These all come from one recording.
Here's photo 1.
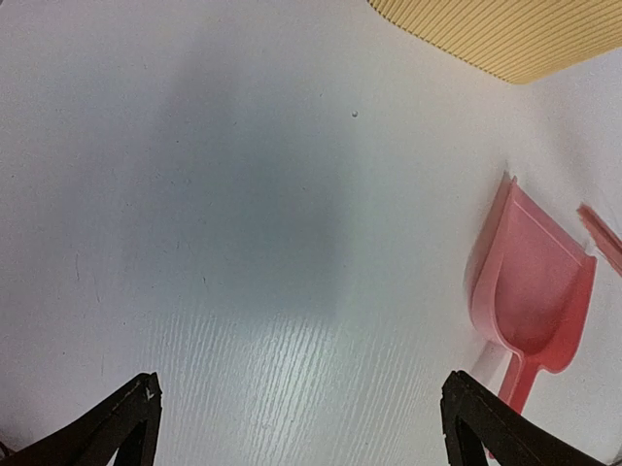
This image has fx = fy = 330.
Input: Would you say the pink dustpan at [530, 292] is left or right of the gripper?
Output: right
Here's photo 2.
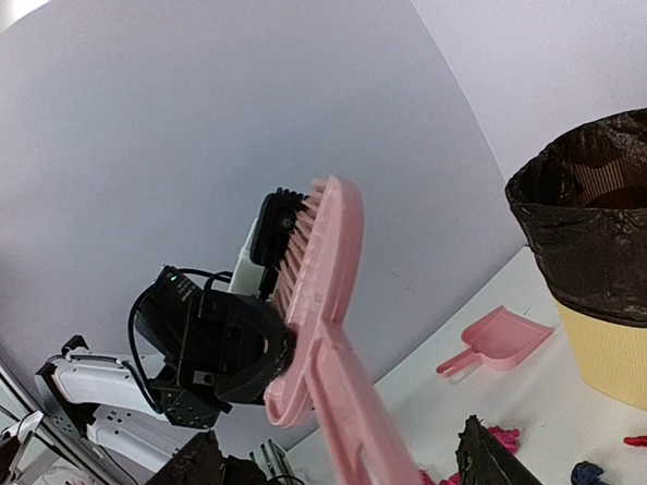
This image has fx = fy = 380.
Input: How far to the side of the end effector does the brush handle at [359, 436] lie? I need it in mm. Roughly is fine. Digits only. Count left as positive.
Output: -6
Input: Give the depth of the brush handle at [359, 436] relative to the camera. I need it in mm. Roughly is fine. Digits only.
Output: 97
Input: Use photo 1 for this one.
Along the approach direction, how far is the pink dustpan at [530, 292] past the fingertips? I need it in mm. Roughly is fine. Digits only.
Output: 124
